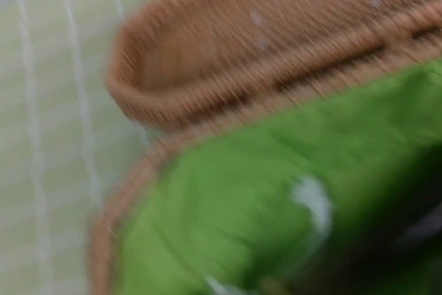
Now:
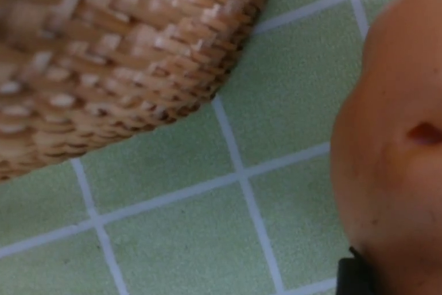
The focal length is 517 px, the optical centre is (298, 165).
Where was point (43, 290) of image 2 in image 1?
out of view
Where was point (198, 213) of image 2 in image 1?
out of view
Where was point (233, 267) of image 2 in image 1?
out of view
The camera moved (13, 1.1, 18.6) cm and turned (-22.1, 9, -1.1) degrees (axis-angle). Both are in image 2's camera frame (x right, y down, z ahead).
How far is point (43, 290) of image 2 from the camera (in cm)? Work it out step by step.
Same point in image 1: out of view, so can't triangulate
Depth ≈ 15.7 cm
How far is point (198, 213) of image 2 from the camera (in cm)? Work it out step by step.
Same point in image 1: out of view, so can't triangulate
Depth ≈ 15.3 cm
